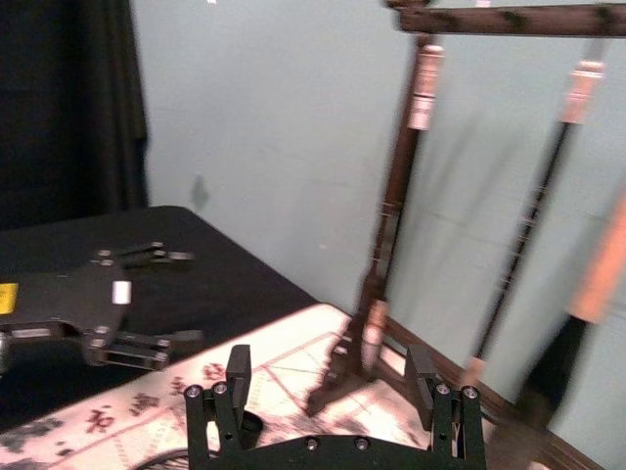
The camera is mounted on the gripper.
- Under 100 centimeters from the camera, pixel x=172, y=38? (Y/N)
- Y.
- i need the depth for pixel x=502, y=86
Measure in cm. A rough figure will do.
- 32 centimeters.
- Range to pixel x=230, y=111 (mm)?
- 610 millimeters.
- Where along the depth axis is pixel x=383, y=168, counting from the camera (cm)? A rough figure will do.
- 42 centimeters.
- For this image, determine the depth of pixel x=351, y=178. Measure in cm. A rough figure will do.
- 46 centimeters.
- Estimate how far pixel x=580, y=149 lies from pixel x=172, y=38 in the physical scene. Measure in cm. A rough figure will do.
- 67 centimeters.
